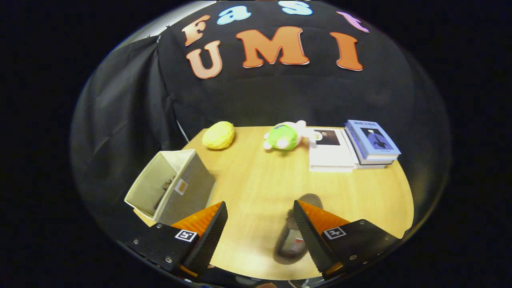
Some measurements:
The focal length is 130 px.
Before I pick it up, is the yellow lemon-shaped toy at 219,134 wider than 3 inches? Answer yes or no.
Answer: yes
Estimate how far from the lens the yellow lemon-shaped toy at 219,134 is.
Answer: around 23.0 inches
What distance separates the blue book at 370,141 from the camera?
Answer: around 13.6 inches
Estimate the camera's range to the white book at 331,156.
Answer: around 16.6 inches
